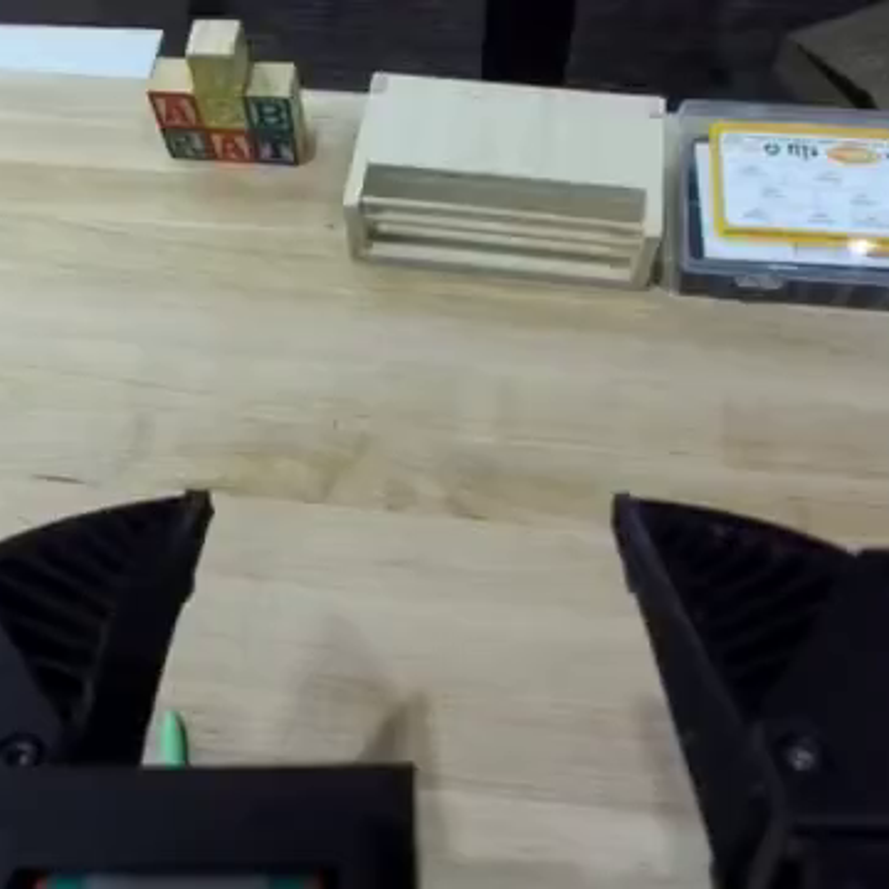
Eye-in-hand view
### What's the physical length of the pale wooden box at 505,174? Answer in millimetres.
about 185 mm

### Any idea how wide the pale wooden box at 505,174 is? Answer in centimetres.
about 12 cm

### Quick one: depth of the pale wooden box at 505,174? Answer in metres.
about 0.54 m

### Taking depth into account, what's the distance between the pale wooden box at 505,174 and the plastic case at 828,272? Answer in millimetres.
about 196 mm

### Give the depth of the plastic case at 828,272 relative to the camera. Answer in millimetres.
about 522 mm

